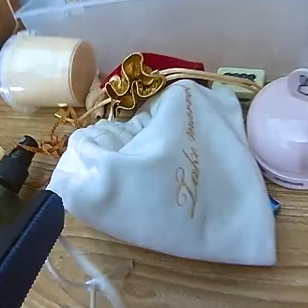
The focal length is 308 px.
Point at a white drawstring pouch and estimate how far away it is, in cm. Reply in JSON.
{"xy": [174, 177], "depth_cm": 12.2}
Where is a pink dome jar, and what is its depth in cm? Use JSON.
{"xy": [304, 129], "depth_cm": 13.3}
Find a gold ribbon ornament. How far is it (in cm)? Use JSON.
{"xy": [135, 80], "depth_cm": 16.7}
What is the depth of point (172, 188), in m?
0.121
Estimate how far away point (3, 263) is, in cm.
6.1
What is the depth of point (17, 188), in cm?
16.6
